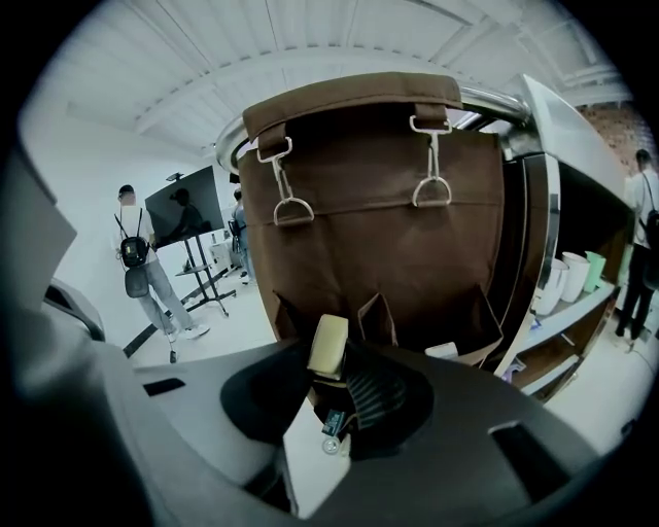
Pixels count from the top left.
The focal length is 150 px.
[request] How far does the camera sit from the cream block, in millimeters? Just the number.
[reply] 94
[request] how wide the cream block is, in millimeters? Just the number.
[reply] 21
